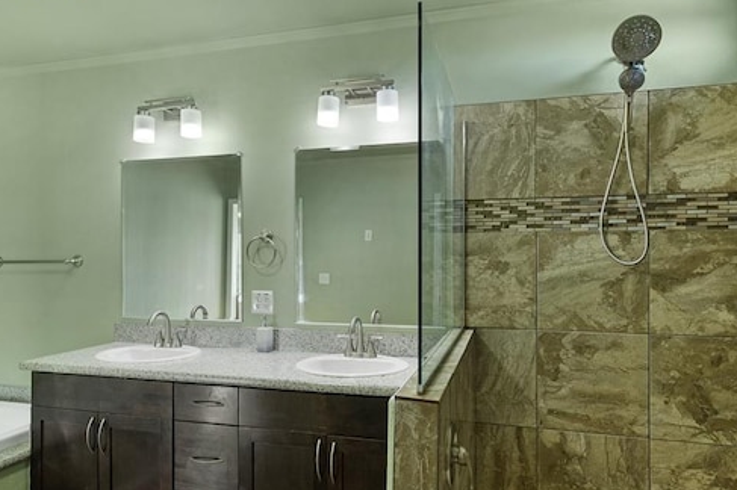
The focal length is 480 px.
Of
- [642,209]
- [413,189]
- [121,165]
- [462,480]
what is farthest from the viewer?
[121,165]

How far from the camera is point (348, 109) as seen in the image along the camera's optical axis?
2.50 m

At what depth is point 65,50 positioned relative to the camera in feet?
9.14

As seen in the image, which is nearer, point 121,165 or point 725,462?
point 725,462

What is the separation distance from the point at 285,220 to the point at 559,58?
5.08ft

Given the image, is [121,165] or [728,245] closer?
[728,245]

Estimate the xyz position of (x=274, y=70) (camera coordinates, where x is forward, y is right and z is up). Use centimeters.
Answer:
(262, -51, 94)

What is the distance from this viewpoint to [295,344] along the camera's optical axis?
2509 mm

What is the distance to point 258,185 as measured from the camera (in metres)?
2.63

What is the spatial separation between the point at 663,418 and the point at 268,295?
1.95m

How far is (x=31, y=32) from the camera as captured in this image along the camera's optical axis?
2572mm

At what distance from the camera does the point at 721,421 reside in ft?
6.24

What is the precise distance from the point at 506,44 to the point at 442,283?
1271mm

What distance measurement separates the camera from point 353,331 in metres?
2.34

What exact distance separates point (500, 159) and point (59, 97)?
2.64m

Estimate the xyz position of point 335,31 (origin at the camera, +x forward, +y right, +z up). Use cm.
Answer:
(252, -17, 111)

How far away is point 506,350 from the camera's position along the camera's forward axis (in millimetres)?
2176

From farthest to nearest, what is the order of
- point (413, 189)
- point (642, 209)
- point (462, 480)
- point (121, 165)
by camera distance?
point (121, 165) > point (413, 189) > point (642, 209) > point (462, 480)

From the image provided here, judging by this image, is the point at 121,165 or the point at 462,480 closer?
the point at 462,480

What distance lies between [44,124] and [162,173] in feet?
2.80

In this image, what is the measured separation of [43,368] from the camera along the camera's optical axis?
2.19 m

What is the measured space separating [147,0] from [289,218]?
1.20 meters

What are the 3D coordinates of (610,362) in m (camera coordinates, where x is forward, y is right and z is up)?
(2.04, 1.06, -0.51)
